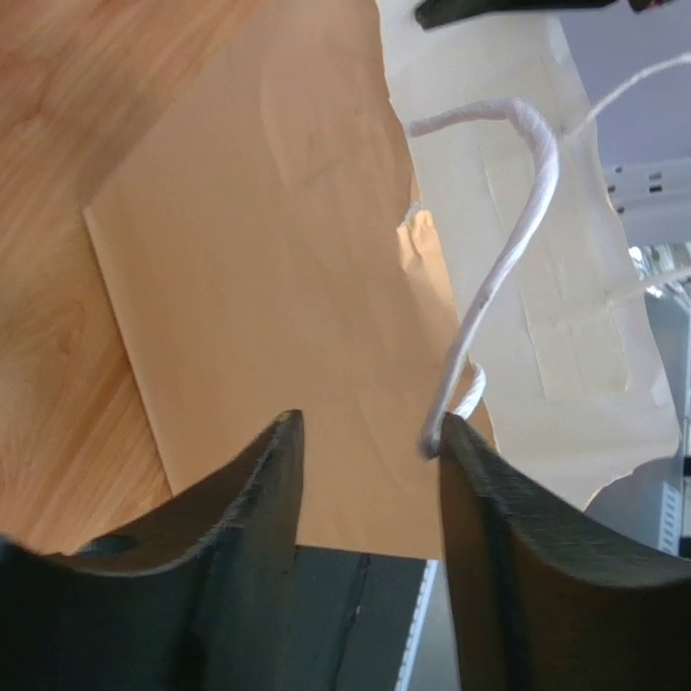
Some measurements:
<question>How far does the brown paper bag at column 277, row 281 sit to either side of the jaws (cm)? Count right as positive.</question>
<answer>-3.7</answer>
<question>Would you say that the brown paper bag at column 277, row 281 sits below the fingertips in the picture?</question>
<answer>no</answer>
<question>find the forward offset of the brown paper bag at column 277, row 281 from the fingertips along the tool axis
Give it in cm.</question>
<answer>9.2</answer>
